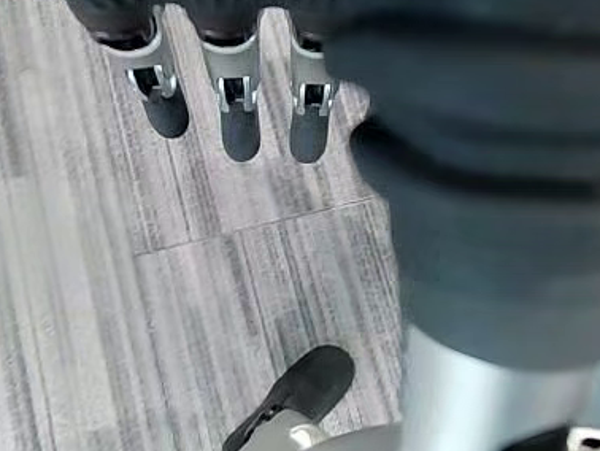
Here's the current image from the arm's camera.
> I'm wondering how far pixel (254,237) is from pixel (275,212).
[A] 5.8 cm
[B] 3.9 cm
[B]
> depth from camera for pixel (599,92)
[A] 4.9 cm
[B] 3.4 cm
[A]
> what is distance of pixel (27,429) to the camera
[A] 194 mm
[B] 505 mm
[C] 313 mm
[B]
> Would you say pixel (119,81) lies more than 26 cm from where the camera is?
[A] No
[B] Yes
[B]
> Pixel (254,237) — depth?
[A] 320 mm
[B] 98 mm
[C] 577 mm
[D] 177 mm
[C]
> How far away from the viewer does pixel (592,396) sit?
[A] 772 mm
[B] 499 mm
[B]
